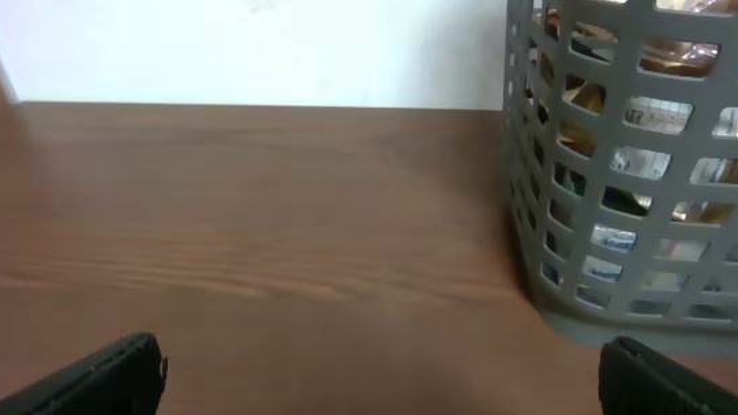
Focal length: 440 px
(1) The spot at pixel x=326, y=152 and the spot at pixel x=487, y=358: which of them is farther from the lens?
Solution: the spot at pixel x=326, y=152
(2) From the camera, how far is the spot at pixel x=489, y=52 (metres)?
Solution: about 0.558 metres
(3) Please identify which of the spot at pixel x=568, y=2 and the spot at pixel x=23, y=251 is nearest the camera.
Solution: the spot at pixel x=568, y=2
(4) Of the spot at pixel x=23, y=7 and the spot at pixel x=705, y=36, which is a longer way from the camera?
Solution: the spot at pixel x=23, y=7
